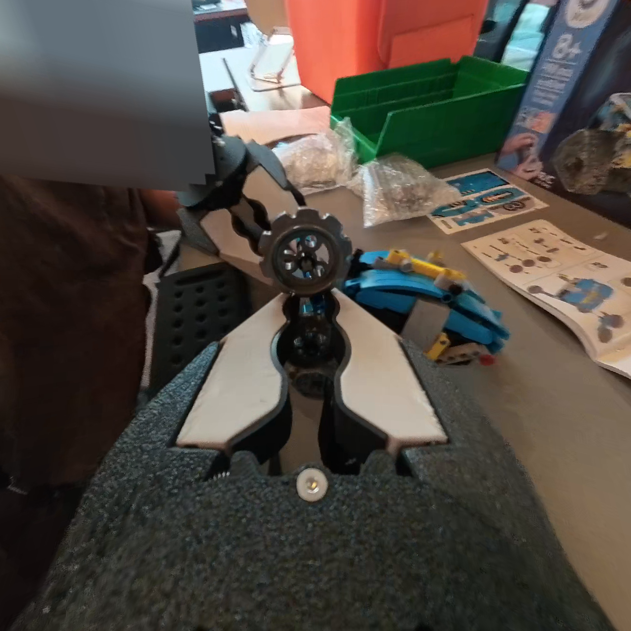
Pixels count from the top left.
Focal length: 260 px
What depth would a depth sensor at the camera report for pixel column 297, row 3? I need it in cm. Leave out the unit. 61.5
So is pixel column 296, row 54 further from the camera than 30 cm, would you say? yes
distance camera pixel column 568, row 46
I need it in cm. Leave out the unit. 31.9
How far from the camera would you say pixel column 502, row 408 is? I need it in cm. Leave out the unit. 22.4
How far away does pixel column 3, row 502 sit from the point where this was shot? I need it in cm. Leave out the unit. 18.4
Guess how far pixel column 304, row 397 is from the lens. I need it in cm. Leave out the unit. 24.0
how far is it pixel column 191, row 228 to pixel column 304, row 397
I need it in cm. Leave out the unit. 17.2
